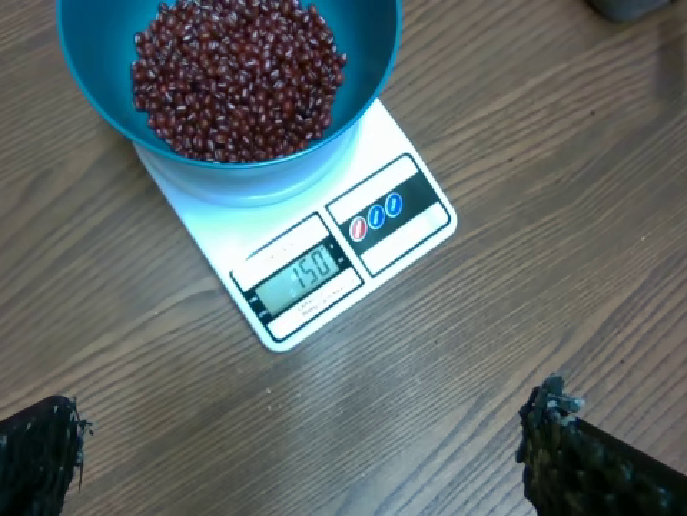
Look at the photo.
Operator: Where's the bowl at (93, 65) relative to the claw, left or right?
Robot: left
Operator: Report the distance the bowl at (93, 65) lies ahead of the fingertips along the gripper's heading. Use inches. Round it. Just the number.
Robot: 7
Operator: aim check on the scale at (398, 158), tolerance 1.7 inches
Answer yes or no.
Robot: No.
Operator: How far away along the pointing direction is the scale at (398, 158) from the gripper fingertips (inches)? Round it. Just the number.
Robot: 9
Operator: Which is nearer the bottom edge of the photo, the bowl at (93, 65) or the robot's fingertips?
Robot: The robot's fingertips.
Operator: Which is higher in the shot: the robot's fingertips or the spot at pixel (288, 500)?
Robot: The robot's fingertips.
